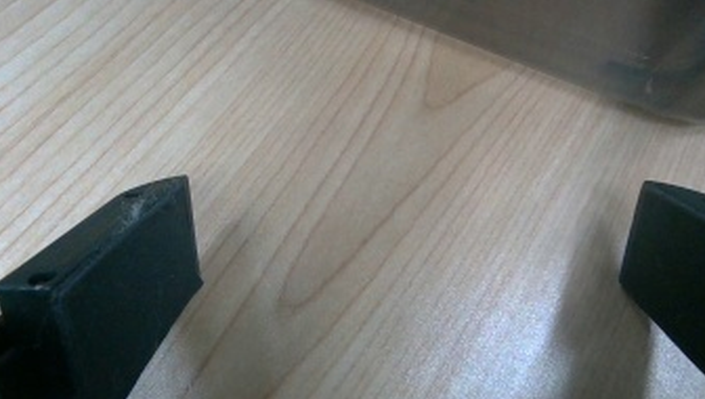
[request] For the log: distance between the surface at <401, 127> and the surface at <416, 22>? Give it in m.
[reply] 0.036 m
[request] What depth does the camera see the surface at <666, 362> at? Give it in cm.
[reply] 9.0 cm
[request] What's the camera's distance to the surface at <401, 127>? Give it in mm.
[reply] 113 mm
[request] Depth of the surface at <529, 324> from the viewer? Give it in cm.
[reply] 9.3 cm
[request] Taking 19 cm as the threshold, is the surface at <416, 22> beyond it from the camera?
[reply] No
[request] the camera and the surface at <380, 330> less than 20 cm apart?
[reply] Yes
